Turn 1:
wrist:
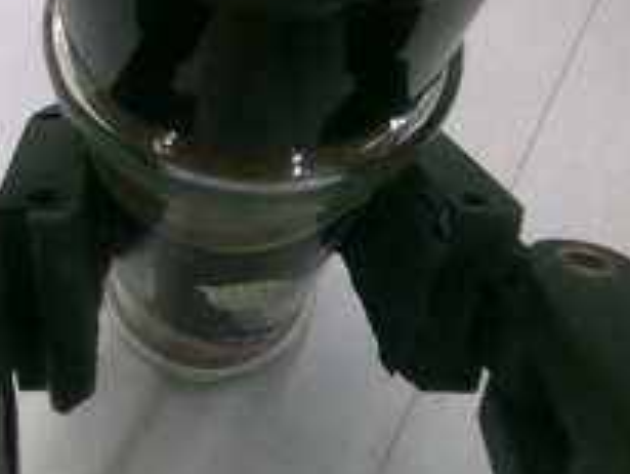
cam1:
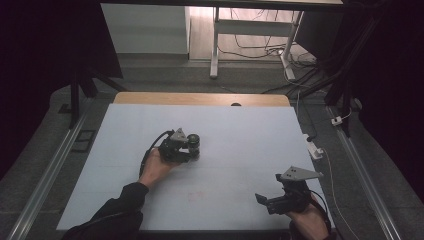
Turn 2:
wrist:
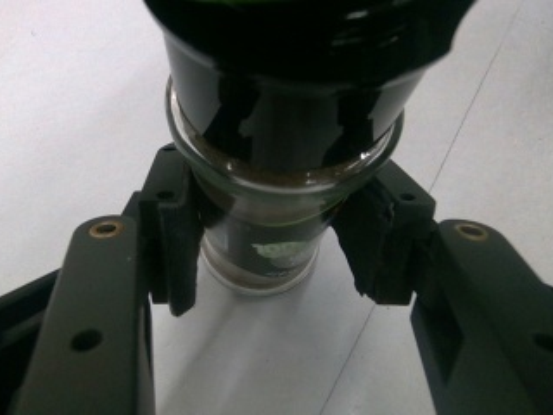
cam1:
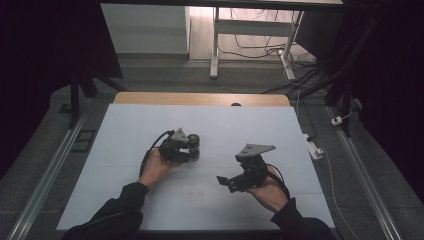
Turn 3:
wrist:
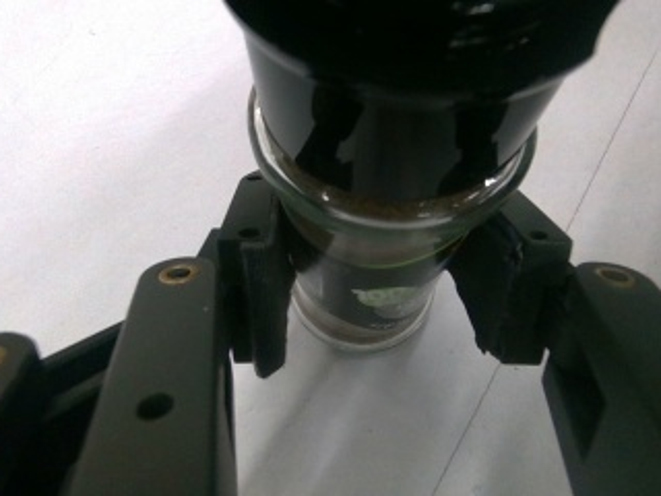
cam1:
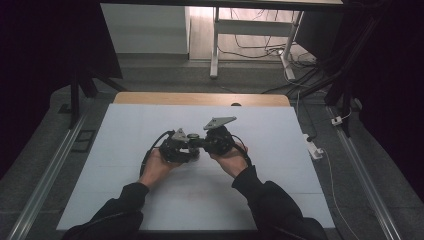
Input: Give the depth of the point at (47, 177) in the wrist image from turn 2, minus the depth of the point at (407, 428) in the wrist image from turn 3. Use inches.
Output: 0.8 inches.
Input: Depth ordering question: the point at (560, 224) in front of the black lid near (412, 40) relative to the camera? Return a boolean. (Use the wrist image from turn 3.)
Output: False
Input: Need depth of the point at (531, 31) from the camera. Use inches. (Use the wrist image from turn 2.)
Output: Around 7.9 inches.
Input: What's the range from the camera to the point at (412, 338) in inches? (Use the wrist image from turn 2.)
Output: Around 5.1 inches.
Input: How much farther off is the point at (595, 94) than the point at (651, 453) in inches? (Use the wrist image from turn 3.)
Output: Around 5.3 inches.
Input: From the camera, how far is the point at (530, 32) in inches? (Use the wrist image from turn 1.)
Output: Around 7.2 inches.
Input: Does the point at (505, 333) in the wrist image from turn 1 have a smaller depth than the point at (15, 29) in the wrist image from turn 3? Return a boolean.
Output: True
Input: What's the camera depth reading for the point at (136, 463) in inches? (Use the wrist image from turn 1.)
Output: Around 4.7 inches.
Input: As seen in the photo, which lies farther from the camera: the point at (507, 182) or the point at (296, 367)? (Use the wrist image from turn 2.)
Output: The point at (507, 182).
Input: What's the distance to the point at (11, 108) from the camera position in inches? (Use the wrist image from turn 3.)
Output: Around 6.5 inches.
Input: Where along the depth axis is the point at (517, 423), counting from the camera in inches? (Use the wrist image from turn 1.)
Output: Around 2.4 inches.
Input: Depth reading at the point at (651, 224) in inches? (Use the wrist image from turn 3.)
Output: Around 5.7 inches.
